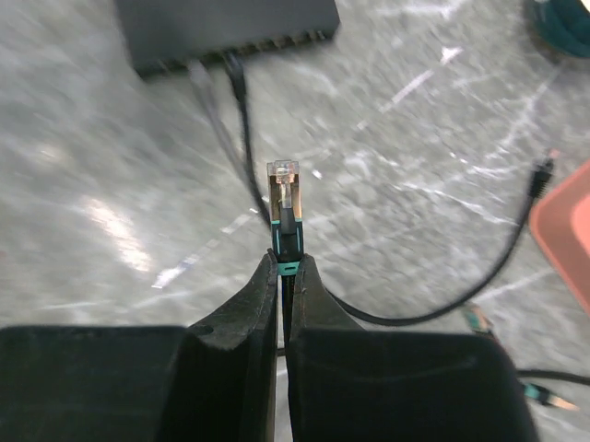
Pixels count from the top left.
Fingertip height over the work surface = 138 mm
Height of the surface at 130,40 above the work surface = 25 mm
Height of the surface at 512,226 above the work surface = 0 mm
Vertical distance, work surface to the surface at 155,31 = 25 mm
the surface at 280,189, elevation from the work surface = 150 mm
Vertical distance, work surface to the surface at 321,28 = 25 mm
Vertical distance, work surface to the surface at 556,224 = 24 mm
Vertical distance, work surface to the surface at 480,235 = 0 mm
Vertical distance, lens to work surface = 287 mm
